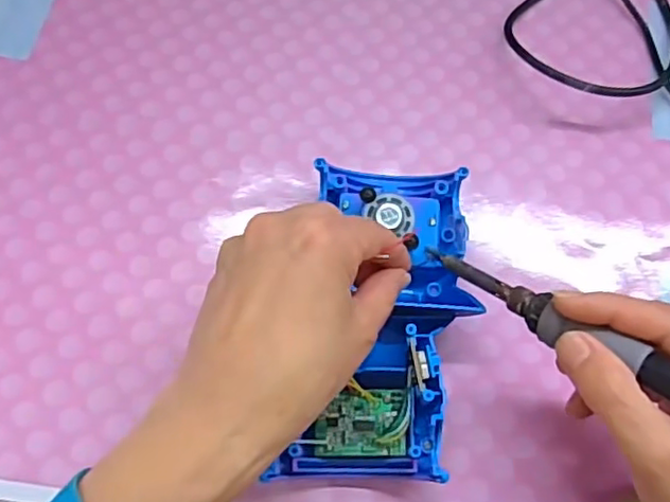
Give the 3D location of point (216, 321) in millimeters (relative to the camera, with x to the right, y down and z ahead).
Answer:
(-44, 26, 259)

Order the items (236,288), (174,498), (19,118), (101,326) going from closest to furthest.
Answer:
(174,498) < (236,288) < (101,326) < (19,118)

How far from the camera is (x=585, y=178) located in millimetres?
384

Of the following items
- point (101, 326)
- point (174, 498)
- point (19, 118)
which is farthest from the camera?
point (19, 118)

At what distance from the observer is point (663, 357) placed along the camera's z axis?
25.7 cm

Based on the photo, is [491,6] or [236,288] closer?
[236,288]

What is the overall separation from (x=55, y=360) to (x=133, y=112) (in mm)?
149

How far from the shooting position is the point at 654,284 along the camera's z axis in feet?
1.189

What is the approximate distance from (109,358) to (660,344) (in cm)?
26.2

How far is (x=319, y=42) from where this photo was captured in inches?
16.38

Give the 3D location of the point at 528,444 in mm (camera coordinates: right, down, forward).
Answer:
(98, 96, 334)

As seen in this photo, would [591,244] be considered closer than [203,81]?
Yes

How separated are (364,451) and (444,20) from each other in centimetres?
27.3

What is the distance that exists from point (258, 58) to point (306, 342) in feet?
0.753

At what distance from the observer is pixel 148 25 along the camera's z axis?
0.425 m

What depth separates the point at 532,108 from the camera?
0.400m

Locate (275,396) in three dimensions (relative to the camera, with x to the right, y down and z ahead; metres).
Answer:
(-0.021, 0.051, 0.244)

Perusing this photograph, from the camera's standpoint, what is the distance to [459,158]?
0.389 m

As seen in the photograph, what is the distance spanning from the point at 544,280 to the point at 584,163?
8.1 centimetres

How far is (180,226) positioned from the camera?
0.378 m

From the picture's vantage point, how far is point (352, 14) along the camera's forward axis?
423 millimetres

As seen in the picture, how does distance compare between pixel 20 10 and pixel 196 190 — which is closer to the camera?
pixel 196 190

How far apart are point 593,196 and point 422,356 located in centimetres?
15.1
